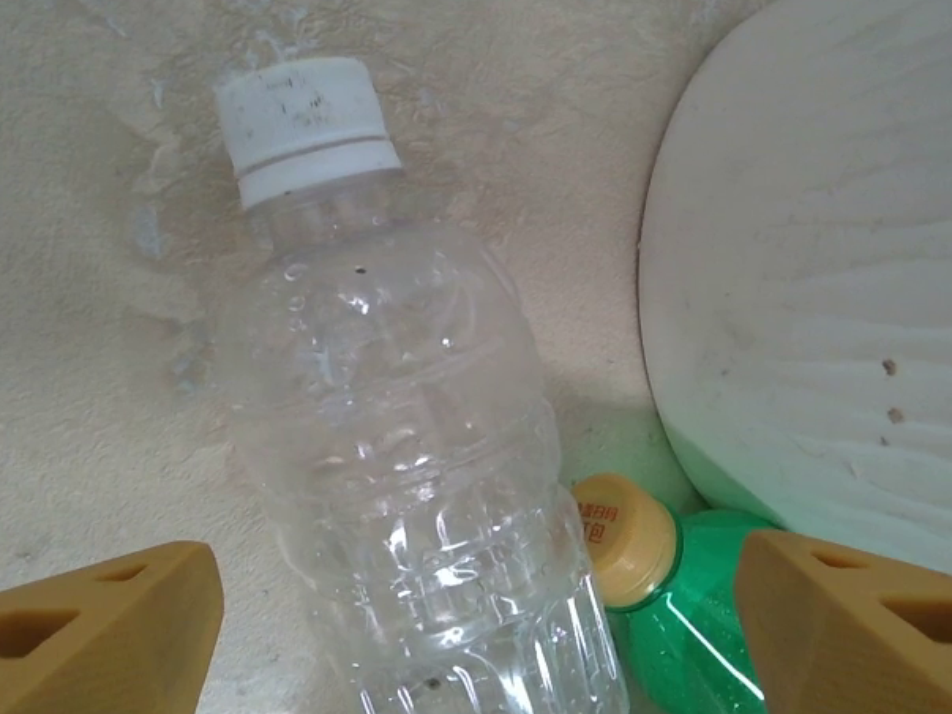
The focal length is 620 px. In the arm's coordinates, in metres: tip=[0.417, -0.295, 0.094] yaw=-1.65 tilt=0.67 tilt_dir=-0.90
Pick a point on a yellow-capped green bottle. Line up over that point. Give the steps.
Yellow-capped green bottle: pixel (679, 627)
Where the gripper would land: (416, 526)
Error right in the image ≈ 0.079 m
Error up in the image ≈ -0.041 m
Image right, in the arm's axes = (cos(yaw), sin(yaw)) = (cos(-1.65), sin(-1.65)) = (-0.079, -0.997)
Image up, in the arm's axes = (-sin(yaw), cos(yaw)) = (0.997, -0.079)
Move = error right × image right + error up × image up = 0.079 × (-0.079, -0.997) + (-0.041) × (0.997, -0.079) = (-0.047, -0.076) m
Goal = tip + move = (0.417, -0.295) + (-0.047, -0.076) = (0.370, -0.371) m
Length of the move = √((-0.047)² + (-0.076)²) = 0.089 m
Lined up before moving (within 0.02 m)? 0.089 ≥ 0.02, so no
